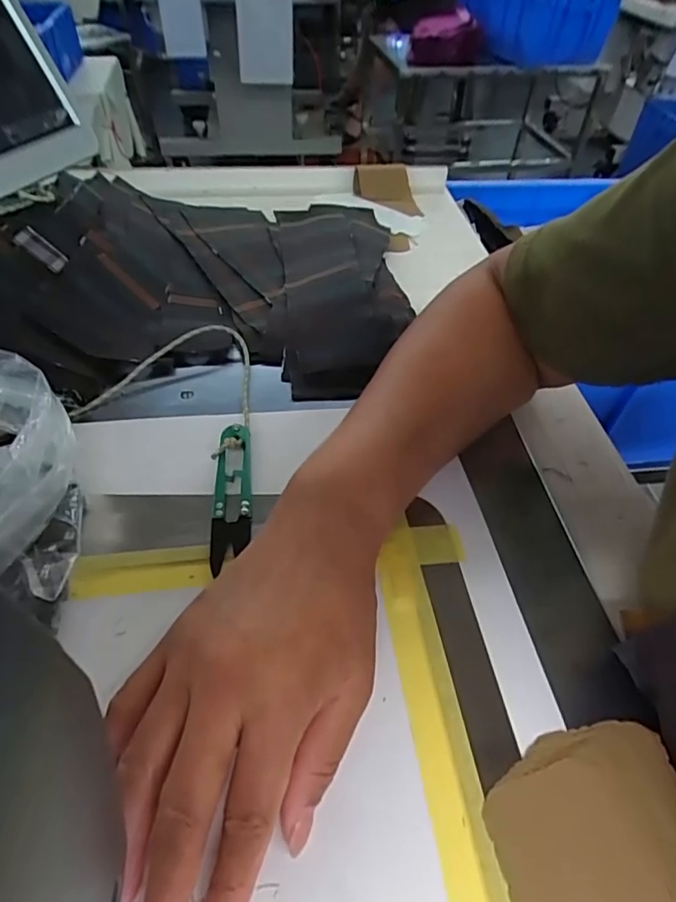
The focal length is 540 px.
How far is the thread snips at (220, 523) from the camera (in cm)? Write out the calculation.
Opposite edges: (225, 429), (220, 572)
Real size: about 8.4 cm
Apparent size = sqrt((225 - 220)^2 + (572 - 429)^2) = 143 px
Depth = focal length * real size / apparent size = 540 * 8.4 / 143 = 31.7 cm
